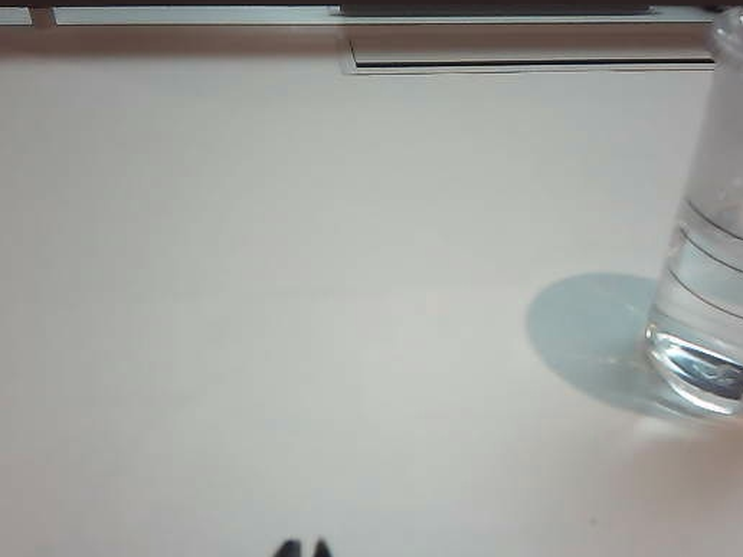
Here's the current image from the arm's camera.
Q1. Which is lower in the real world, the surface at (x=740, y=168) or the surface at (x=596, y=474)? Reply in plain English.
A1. It's the surface at (x=596, y=474).

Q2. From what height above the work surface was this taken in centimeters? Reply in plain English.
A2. The camera is at 21.1 cm.

